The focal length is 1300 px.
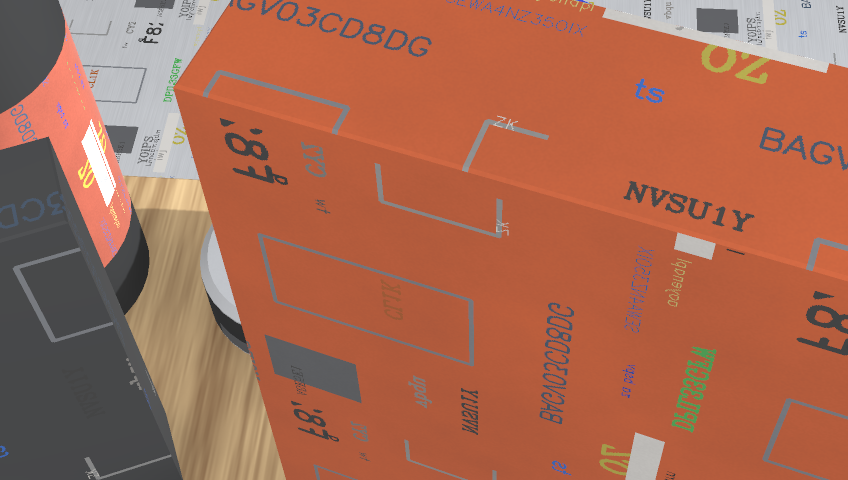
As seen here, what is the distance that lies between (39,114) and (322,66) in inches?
8.56

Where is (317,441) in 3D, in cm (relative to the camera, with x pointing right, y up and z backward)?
(-3.6, -6.9, -44.7)

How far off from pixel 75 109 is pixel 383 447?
0.191 meters

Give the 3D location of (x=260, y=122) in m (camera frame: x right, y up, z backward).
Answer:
(-0.038, 0.028, -0.306)

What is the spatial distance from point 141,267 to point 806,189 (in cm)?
39.2

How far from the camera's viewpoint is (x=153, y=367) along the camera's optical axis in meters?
0.591

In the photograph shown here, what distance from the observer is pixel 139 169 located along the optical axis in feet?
5.136

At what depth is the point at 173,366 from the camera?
0.591 meters

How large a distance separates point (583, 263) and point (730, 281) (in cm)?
3.4

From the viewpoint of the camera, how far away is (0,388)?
45.6 centimetres

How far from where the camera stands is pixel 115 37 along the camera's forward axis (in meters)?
1.694

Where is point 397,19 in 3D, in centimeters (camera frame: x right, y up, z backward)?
(-0.6, 5.4, -31.8)

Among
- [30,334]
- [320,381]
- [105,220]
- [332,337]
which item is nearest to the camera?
[332,337]

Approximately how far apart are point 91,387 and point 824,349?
0.280 m

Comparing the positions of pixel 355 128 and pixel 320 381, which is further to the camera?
pixel 320 381

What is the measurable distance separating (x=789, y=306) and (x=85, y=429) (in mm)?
301

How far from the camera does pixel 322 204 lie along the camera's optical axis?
12.78 inches

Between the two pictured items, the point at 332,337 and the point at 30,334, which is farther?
the point at 30,334

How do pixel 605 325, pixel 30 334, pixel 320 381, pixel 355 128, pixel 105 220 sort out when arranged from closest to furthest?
pixel 355 128 → pixel 605 325 → pixel 320 381 → pixel 30 334 → pixel 105 220

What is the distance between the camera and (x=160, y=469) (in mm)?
538

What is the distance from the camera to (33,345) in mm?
443

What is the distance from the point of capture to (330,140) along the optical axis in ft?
0.989

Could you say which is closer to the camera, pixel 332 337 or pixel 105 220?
pixel 332 337
